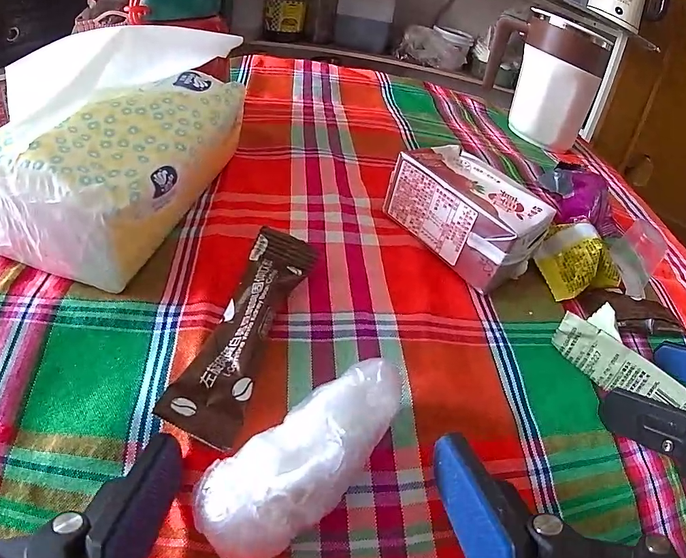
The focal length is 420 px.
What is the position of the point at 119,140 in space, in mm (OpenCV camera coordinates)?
(-90, -60, 149)

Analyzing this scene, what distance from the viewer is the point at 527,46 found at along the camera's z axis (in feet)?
1.106

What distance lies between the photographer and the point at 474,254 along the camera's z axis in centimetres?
18.1

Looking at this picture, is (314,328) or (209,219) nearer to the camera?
(314,328)

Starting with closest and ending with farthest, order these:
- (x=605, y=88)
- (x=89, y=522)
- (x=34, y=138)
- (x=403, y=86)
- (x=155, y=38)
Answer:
(x=89, y=522) < (x=34, y=138) < (x=155, y=38) < (x=403, y=86) < (x=605, y=88)

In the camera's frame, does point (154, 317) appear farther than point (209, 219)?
No

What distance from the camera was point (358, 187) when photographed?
237mm

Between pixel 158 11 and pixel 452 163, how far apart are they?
0.651ft

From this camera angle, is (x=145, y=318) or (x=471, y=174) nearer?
(x=145, y=318)

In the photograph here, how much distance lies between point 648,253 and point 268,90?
0.315 metres

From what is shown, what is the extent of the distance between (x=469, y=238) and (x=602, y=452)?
0.354 ft

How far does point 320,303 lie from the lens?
0.546 feet

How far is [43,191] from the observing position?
0.399 feet

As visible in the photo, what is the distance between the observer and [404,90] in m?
0.386

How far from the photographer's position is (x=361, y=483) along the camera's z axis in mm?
116

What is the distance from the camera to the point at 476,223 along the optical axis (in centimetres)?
17.4

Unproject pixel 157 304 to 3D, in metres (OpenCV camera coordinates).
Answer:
(-0.071, 0.009, 0.151)

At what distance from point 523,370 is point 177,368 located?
0.442 feet

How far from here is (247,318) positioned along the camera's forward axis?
14.4cm

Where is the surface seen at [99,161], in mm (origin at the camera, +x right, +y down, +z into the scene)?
(-92, -48, 138)

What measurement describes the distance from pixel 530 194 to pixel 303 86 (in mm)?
240

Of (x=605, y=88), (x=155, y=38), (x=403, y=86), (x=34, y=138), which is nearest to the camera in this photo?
(x=34, y=138)

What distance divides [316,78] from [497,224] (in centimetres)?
27.4
